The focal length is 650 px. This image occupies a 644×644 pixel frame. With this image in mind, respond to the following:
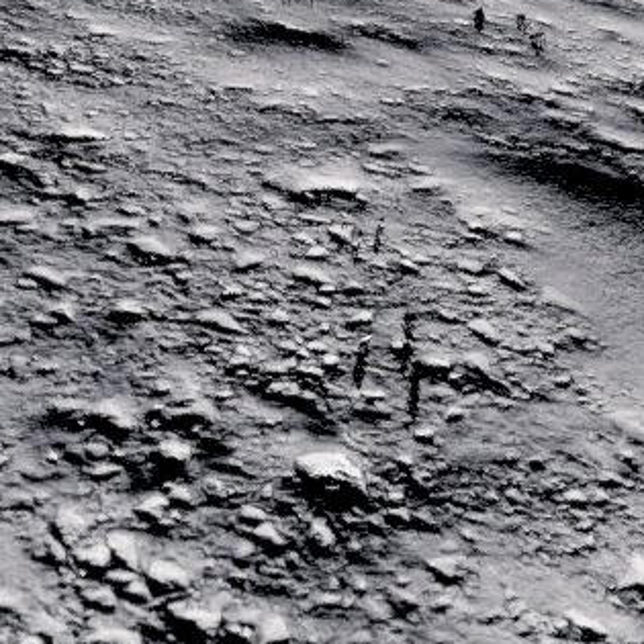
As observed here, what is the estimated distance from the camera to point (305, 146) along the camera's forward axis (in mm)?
1738

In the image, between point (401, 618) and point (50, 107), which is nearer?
point (401, 618)

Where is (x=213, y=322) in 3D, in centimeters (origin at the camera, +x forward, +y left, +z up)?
(114, 18, -1)

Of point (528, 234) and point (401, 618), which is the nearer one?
point (401, 618)

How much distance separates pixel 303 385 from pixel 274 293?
24cm

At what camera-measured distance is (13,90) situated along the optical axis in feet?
5.73

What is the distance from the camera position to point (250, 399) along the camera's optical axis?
3.28ft

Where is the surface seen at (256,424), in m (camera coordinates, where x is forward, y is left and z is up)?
(0.96, 0.09, -0.15)

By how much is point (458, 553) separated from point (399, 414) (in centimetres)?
26

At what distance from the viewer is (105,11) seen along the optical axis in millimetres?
2324

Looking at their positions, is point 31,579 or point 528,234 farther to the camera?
point 528,234

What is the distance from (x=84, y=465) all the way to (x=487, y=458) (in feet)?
1.85

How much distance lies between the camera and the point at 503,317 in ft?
4.10

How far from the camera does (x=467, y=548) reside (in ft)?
2.70

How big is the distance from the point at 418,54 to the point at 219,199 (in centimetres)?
138

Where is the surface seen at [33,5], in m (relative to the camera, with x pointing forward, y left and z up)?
(2.26, 0.88, 0.96)

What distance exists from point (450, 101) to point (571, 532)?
1.64 m

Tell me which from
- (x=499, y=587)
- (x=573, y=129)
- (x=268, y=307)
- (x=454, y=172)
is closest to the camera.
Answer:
(x=499, y=587)

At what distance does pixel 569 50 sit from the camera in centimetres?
288

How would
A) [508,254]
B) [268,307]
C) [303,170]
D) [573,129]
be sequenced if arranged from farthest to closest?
[573,129]
[303,170]
[508,254]
[268,307]

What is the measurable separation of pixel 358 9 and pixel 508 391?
2.24m

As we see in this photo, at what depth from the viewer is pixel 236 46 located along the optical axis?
226 cm

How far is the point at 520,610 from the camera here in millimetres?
757
